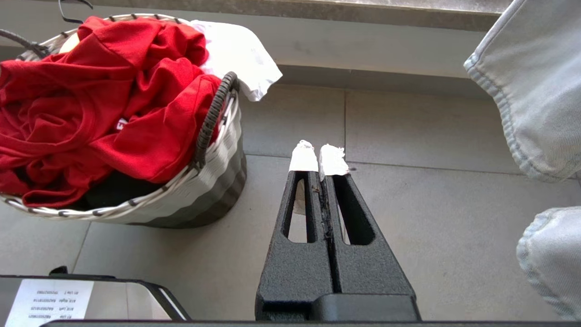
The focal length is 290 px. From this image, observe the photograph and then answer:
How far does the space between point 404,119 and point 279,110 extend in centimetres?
34.1

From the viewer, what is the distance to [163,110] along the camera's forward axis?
363 millimetres

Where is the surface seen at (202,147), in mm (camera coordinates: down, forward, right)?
(-19, 358, -106)

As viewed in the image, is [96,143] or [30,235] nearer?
[96,143]

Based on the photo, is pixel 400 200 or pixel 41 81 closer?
pixel 41 81

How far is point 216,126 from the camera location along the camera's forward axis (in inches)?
14.92

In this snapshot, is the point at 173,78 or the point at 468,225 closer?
the point at 173,78

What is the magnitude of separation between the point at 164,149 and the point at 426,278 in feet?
1.925

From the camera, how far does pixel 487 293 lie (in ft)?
2.008

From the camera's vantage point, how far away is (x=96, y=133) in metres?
0.370

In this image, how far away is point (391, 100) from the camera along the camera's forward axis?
2.660 ft

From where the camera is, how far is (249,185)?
0.736 m

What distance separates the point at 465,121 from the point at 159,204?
0.770 m

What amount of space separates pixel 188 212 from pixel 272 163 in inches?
11.28

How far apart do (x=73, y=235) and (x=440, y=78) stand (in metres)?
0.994

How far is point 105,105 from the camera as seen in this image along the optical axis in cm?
37.5

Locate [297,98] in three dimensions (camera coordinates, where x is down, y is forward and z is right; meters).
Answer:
(-0.182, 0.828, 0.022)

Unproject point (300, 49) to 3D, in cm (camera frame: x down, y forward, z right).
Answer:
(-28.5, 74.1, 2.7)

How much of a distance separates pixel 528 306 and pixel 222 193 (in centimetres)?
66.7

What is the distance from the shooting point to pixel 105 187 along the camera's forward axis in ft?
1.298

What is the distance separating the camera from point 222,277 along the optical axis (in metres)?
0.659
